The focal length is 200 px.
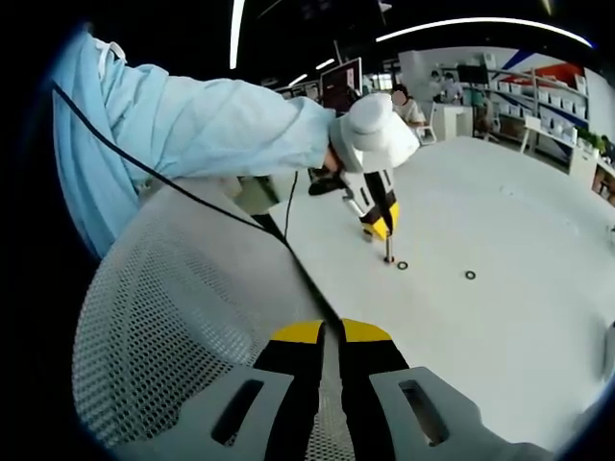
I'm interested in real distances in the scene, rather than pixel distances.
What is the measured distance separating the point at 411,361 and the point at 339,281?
0.585 ft

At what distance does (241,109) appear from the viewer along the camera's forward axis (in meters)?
0.181

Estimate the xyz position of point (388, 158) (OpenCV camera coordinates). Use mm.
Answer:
(63, -66, 173)

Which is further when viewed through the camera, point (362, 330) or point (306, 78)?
point (306, 78)

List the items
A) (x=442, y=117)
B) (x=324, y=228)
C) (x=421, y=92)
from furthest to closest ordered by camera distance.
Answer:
(x=421, y=92) → (x=442, y=117) → (x=324, y=228)

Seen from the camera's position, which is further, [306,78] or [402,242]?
[306,78]

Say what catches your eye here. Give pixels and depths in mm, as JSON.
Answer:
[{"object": "upright stud", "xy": [388, 252], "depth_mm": 328}]

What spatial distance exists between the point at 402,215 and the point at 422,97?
4.470 m

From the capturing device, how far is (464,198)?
1.412 ft

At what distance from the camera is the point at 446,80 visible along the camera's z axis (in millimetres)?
2684

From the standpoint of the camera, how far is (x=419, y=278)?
0.297m

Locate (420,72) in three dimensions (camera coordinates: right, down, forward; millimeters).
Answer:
(2129, -3393, 2973)

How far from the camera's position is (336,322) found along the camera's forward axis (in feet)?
0.932

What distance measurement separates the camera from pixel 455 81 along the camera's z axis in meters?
2.544

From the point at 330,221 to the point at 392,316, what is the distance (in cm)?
28.3

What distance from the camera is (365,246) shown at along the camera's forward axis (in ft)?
1.279

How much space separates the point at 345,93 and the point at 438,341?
861mm

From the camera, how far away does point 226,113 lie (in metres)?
0.178
